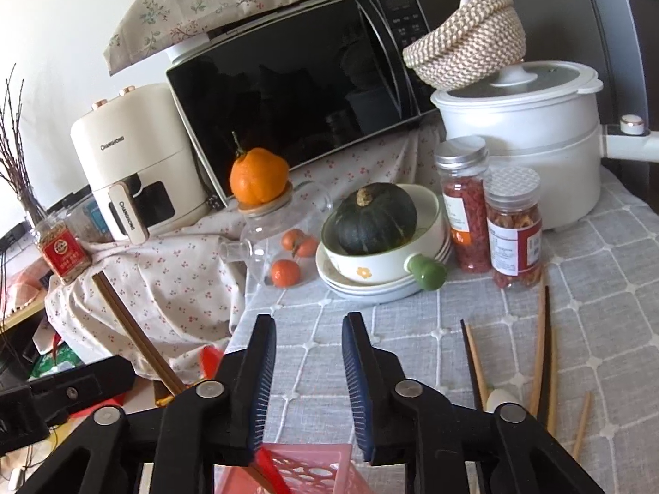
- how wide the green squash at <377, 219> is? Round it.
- 0.10 metres
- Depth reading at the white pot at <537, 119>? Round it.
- 0.28 metres
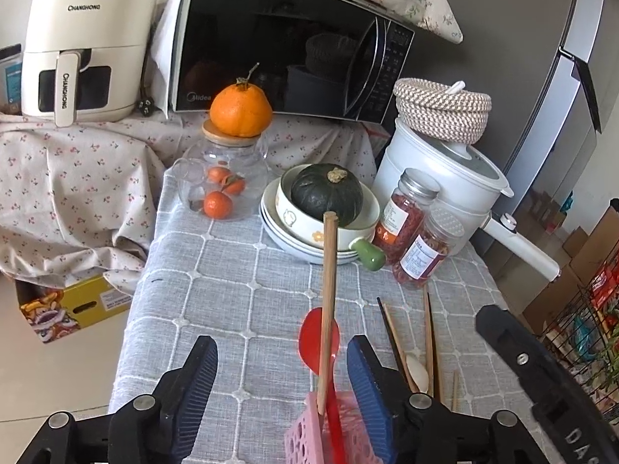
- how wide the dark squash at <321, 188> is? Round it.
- 0.10 metres
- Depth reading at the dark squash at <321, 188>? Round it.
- 0.38 metres
